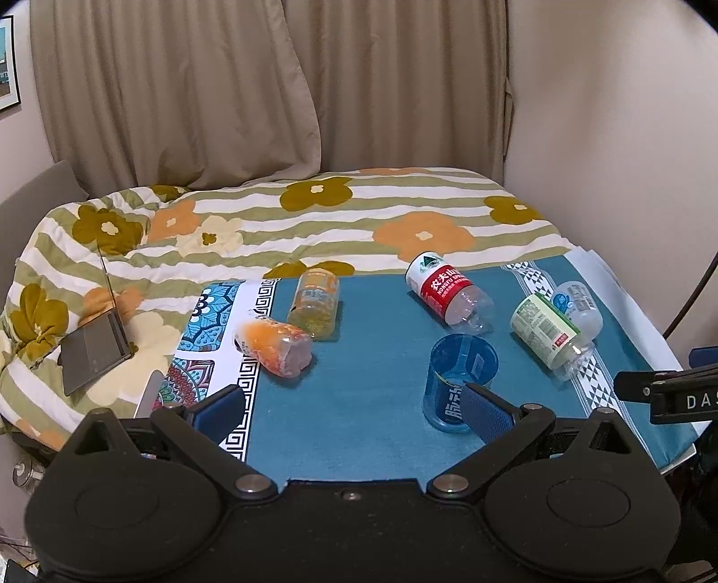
- Pixel (315, 123) or pixel (576, 205): which one is nearer the camera? Reply in plain English.
- Of the two, pixel (315, 123) and pixel (576, 205), the one nearest the camera is pixel (576, 205).
- In terms of distance from the camera, does pixel (255, 340) exceed pixel (436, 169)?
- Nope
- I want to know how far pixel (415, 341) is from pixel (207, 50). Reply in plain English.
- The distance of pixel (415, 341) from pixel (207, 50) is about 54.3 inches.
- What's the 3D distance pixel (576, 205) to pixel (117, 123)? Reply in plain English.
- The segment joining pixel (576, 205) and pixel (117, 123) has a length of 76.6 inches.
- Next, the distance between pixel (315, 123) and pixel (255, 340). Reply in plain English.
- In the real scene, pixel (315, 123) and pixel (255, 340) are separated by 43.5 inches, point to point.
